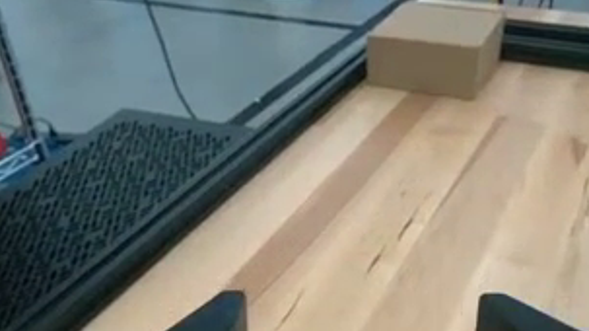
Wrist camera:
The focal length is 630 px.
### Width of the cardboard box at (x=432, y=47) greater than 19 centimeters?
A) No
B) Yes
A) No

